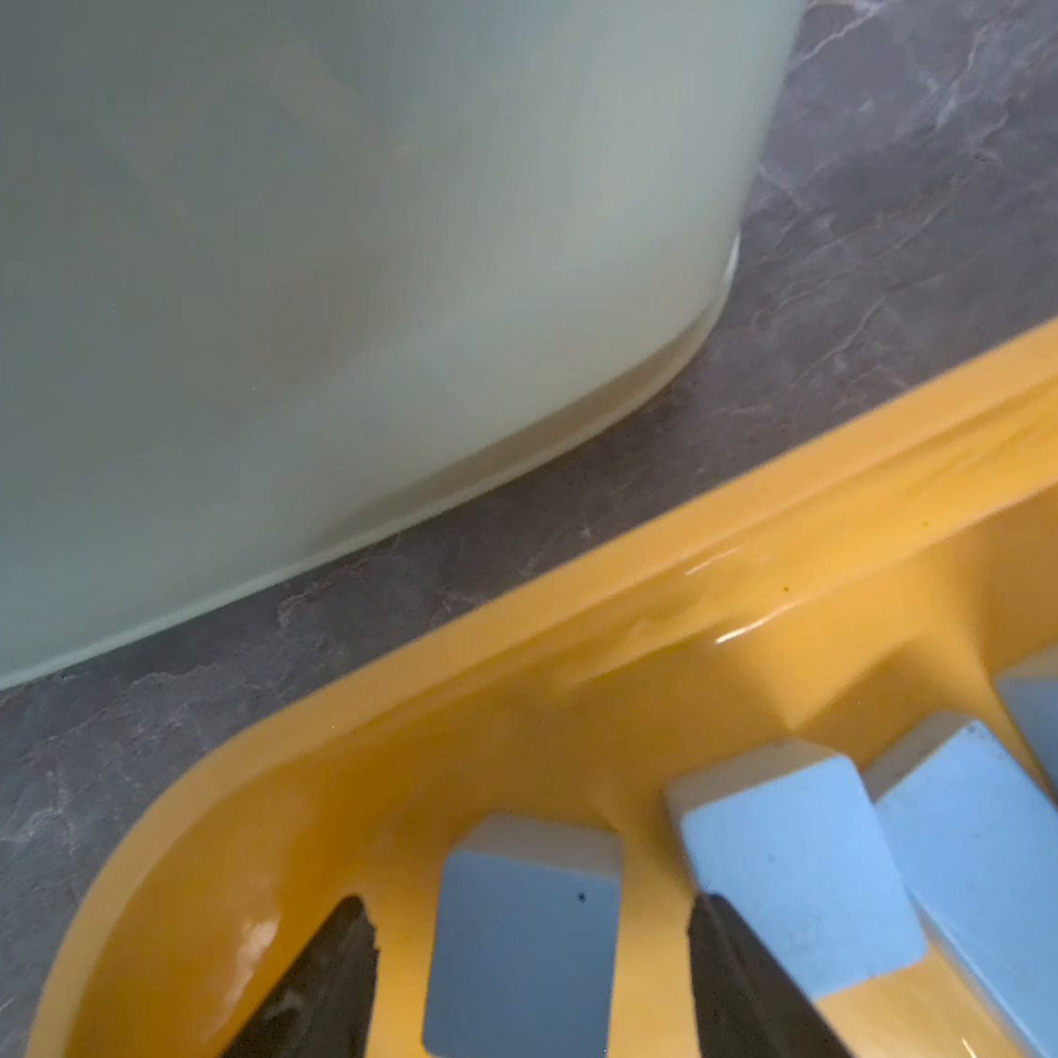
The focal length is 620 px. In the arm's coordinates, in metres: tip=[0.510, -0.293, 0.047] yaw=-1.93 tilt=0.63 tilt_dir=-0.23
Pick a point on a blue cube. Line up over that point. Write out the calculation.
Blue cube: pixel (523, 962)
Where the gripper would land: (535, 896)
Gap right in the image ≈ -0.002 m
Gap up in the image ≈ -0.009 m
Image right, in the arm's axes = (cos(yaw), sin(yaw)) = (cos(-1.93), sin(-1.93)) = (-0.352, -0.936)
Image up, in the arm's axes = (-sin(yaw), cos(yaw)) = (0.936, -0.352)
Move = gap right × image right + gap up × image up = -0.002 × (-0.352, -0.936) + (-0.009) × (0.936, -0.352) = (-0.008, 0.005) m
New position = tip + move = (0.510, -0.293) + (-0.008, 0.005) = (0.502, -0.288) m
Distance to move = √((-0.008)² + 0.005²) = 0.009 m
Lined up to begin with (within 0.02 m)? 0.009 < 0.02, so yes
